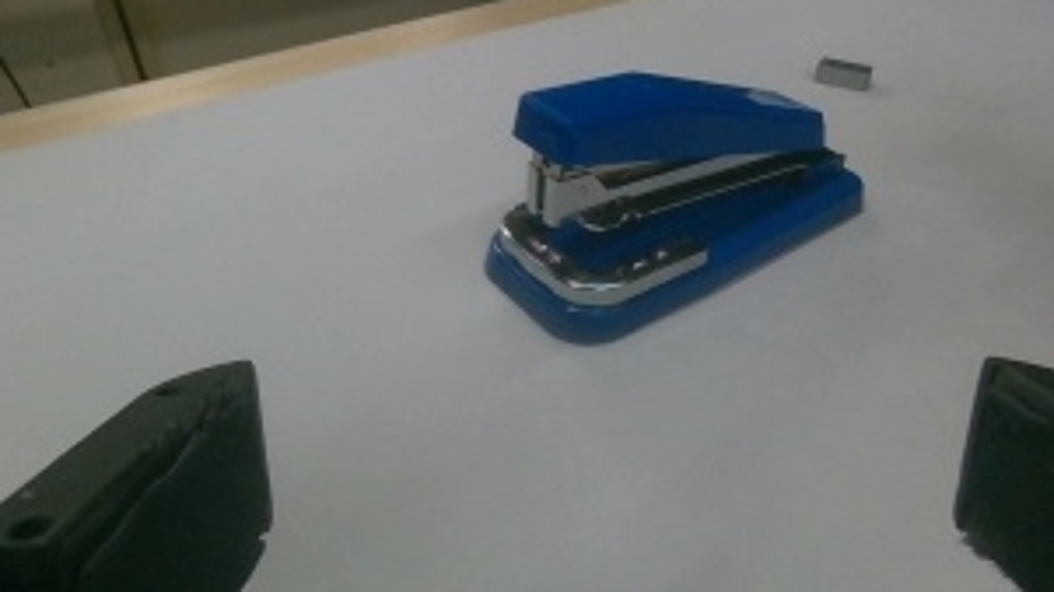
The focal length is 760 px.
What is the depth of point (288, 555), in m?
0.164
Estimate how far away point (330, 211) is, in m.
0.271
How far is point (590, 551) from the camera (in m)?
0.166
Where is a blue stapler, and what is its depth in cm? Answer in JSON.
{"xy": [688, 176], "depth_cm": 23.5}
